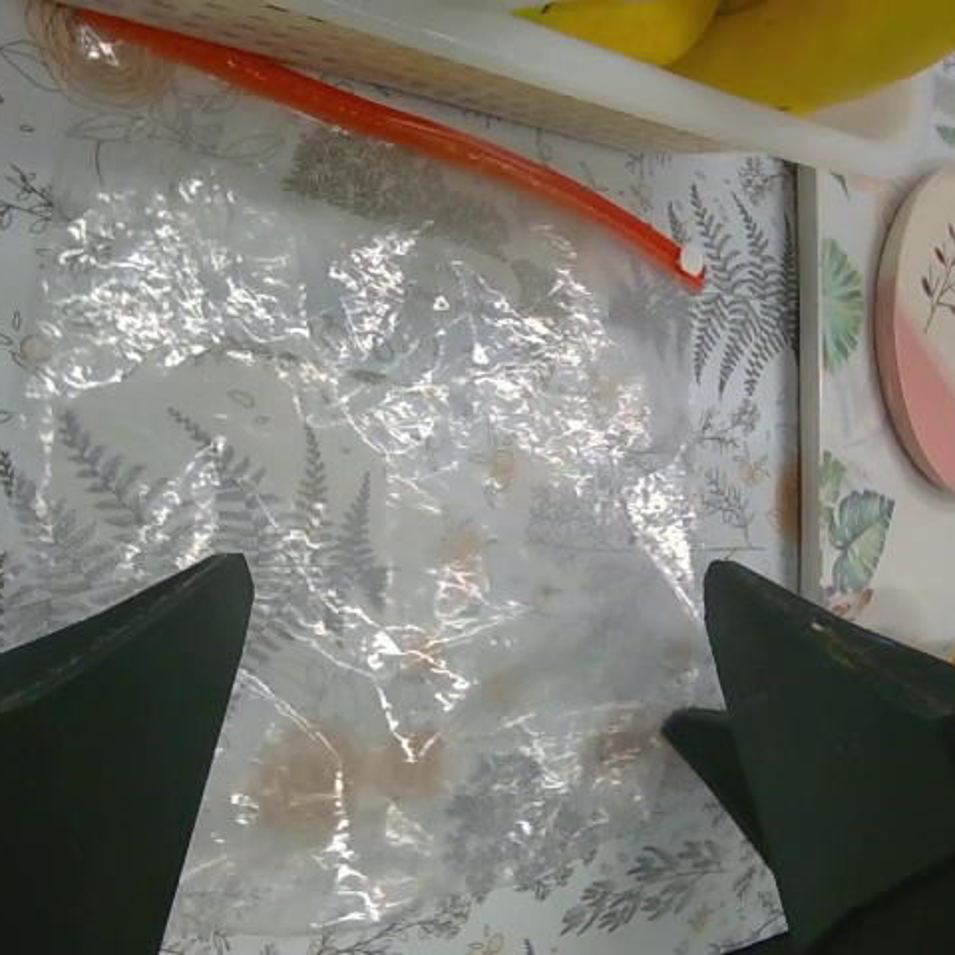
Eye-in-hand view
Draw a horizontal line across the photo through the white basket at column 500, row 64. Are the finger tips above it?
no

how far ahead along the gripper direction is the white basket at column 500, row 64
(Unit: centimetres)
about 10cm

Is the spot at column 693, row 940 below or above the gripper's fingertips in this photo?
below

